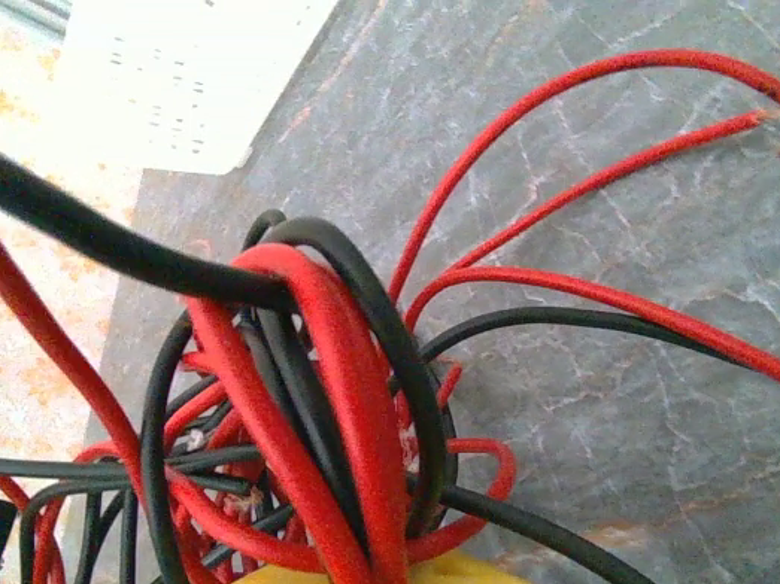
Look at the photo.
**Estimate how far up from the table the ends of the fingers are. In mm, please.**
roughly 56 millimeters

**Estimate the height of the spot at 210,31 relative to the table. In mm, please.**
roughly 57 millimeters

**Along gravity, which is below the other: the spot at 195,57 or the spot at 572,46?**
the spot at 572,46

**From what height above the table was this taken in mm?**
roughly 119 millimeters

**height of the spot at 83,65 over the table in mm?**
roughly 102 millimeters

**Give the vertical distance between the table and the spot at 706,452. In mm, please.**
roughly 0 millimeters

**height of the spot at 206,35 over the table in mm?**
roughly 58 millimeters

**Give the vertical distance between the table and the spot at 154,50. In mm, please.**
roughly 77 millimeters

